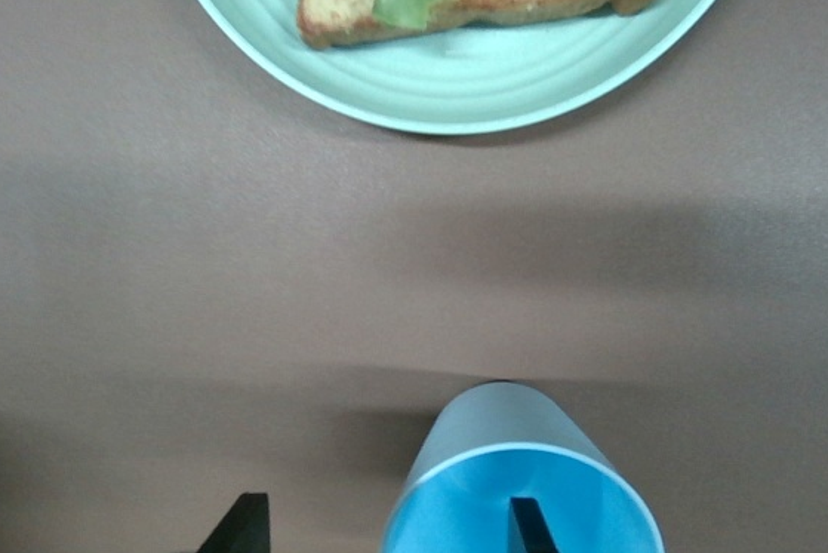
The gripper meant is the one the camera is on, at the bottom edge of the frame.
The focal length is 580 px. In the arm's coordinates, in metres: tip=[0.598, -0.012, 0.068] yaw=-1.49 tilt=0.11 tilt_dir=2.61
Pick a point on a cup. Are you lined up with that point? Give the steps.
Cup: at (502, 444)
Spot straight below the gripper: (387, 540)
Offset right in the picture ≈ 0.032 m
Offset up in the picture ≈ 0.034 m
Picture right, in the arm's axes = (cos(yaw), sin(yaw)) = (cos(-1.49), sin(-1.49)) = (0.081, -0.997)
Picture up, in the arm's axes = (-sin(yaw), cos(yaw)) = (0.997, 0.081)
Move = offset right · picture right + offset up · picture up = 0.032 · (0.081, -0.997) + 0.034 · (0.997, 0.081) = (0.036, -0.029) m
Goal = tip + move = (0.598, -0.012) + (0.036, -0.029) = (0.634, -0.041) m
Distance to move = √(0.036² + (-0.029)²) = 0.046 m
Lined up (within 0.02 m)? 0.046 ≥ 0.02, so no
